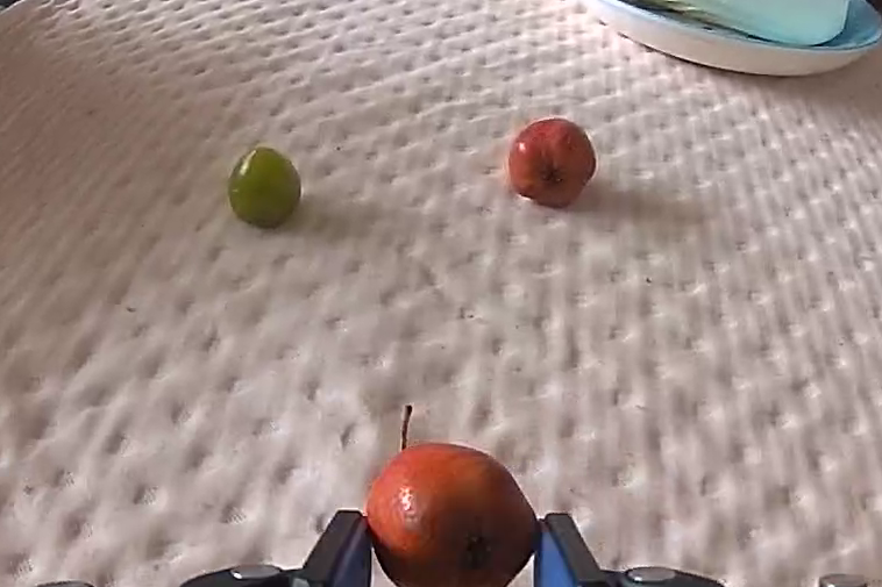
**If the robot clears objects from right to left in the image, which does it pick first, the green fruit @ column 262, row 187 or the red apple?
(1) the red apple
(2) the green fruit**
1

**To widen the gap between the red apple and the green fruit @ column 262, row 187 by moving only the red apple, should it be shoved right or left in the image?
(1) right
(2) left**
1

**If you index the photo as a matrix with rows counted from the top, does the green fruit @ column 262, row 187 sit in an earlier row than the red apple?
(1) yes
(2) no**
1

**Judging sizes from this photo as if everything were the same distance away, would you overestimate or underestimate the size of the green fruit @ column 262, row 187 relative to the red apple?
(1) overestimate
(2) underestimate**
2

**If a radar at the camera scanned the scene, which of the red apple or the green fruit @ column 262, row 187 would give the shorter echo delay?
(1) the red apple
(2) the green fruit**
1

